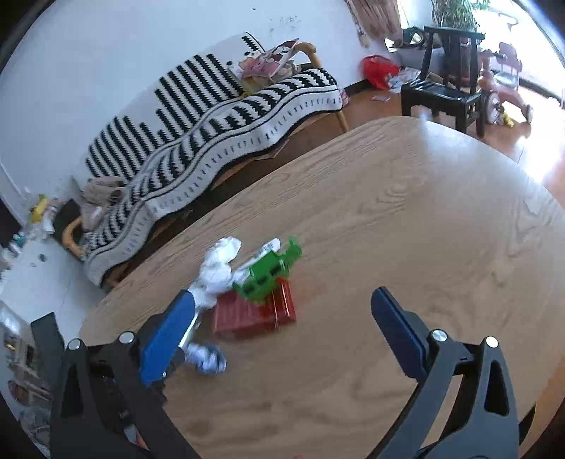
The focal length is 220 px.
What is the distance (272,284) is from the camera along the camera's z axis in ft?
0.695

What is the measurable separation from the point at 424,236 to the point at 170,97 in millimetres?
1482

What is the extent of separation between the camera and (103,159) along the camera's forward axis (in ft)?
3.366

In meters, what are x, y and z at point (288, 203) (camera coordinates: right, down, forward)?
(0.007, -0.045, 0.341)

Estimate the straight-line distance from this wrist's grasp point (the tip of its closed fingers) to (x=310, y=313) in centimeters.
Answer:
10.2

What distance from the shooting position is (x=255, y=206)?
0.375 m

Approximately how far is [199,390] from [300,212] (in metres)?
0.282

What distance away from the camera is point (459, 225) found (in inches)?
7.47

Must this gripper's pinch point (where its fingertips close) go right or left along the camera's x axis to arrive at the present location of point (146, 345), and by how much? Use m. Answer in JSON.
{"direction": "left", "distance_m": 0.054}

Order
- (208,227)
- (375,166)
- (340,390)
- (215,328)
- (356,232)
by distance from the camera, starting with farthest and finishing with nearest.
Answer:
(208,227), (375,166), (356,232), (215,328), (340,390)

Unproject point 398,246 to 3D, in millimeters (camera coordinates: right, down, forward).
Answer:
(126, 16, 216)

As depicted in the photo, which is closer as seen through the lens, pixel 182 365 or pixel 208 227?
pixel 182 365

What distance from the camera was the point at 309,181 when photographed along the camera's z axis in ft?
1.160

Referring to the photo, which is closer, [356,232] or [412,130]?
[356,232]

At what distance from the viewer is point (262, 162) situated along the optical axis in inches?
58.40

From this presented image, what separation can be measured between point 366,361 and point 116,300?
1.827ft

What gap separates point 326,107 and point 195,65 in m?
0.920

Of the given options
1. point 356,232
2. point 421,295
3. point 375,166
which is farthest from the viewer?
point 375,166

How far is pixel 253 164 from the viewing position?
1.503 m

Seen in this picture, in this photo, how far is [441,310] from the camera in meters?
0.153

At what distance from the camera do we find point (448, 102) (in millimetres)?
656

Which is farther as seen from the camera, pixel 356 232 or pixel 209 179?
pixel 209 179

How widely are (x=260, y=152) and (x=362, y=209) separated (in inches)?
28.66

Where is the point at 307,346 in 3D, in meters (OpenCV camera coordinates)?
(0.023, 0.113, 0.192)

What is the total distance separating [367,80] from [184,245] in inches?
88.14

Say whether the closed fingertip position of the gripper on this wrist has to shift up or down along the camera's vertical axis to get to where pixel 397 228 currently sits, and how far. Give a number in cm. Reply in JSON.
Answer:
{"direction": "up", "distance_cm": 4.0}

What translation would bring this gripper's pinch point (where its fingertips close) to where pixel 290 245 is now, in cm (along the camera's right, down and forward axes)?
(0.6, -2.3, 8.4)
